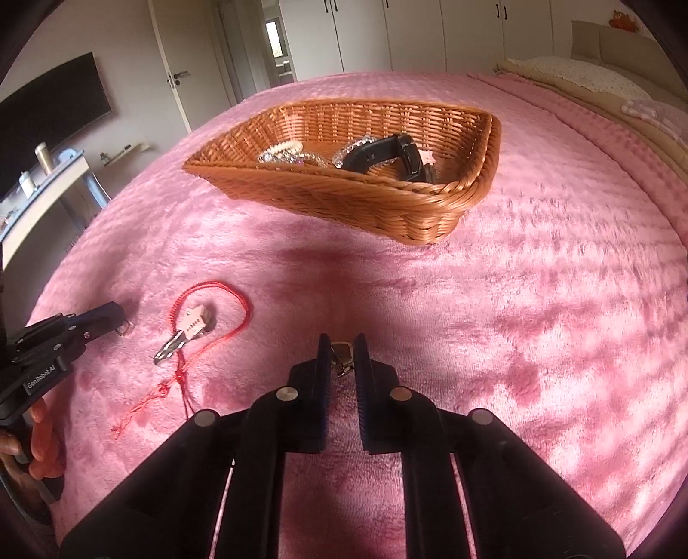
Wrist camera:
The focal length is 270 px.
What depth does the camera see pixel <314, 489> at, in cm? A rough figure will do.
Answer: 9
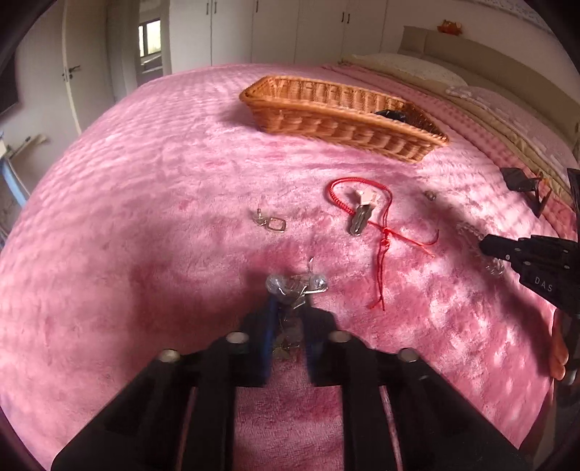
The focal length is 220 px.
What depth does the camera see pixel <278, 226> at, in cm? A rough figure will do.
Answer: 17
